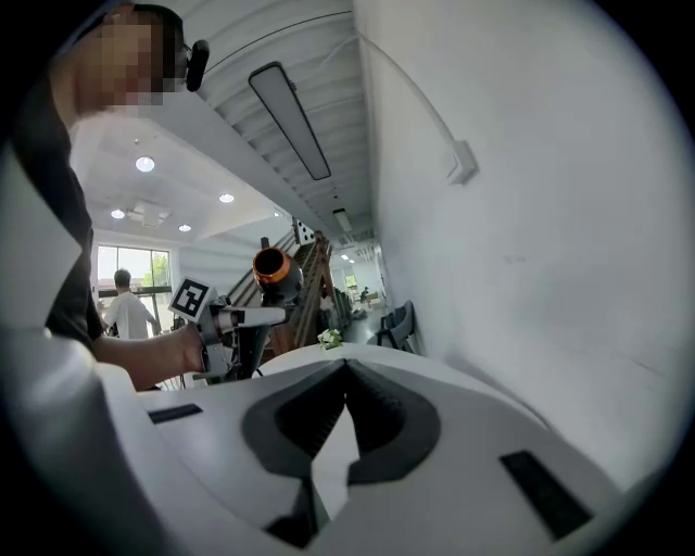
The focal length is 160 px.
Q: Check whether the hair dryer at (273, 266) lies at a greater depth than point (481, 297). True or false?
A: False.
